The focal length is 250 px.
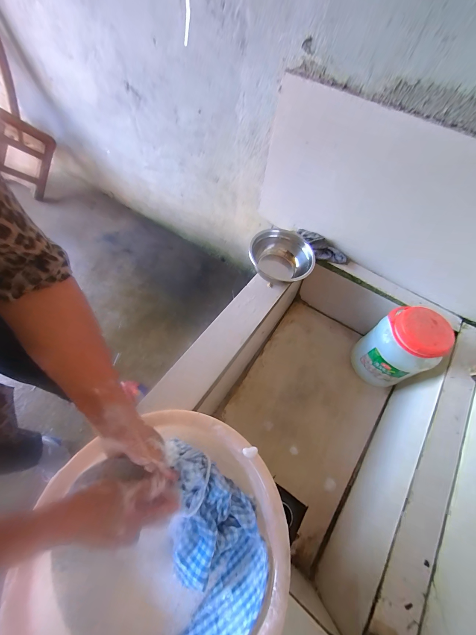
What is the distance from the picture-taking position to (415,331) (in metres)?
0.637

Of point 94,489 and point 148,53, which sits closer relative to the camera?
point 94,489

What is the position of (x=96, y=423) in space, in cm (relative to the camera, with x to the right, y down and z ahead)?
(-18.8, 14.1, 33.4)

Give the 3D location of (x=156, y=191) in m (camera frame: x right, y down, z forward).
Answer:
(-0.383, -0.595, 1.180)

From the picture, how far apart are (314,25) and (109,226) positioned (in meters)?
1.210

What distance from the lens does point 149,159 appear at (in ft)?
3.450

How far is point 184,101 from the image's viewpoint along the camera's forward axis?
0.795 meters

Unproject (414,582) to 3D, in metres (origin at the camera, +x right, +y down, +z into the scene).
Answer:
(0.320, 0.480, 0.454)

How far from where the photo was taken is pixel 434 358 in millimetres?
655

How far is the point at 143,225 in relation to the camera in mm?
1380

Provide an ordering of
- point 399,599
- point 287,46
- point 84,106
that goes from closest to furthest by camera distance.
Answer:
point 399,599, point 287,46, point 84,106

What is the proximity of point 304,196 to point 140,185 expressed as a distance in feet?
2.741

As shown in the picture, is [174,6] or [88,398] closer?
[88,398]

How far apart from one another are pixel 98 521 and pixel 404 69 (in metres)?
0.957

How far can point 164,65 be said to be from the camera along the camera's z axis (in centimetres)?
74.8

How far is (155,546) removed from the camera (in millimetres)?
398

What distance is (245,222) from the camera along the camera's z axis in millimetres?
1017

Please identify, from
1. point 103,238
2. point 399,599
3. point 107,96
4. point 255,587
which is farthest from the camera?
point 103,238

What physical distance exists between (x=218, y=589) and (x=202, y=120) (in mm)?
1130

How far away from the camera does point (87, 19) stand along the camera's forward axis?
793 mm

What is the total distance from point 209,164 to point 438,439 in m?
1.077

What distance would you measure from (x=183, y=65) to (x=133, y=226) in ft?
2.687

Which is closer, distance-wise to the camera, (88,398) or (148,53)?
(88,398)
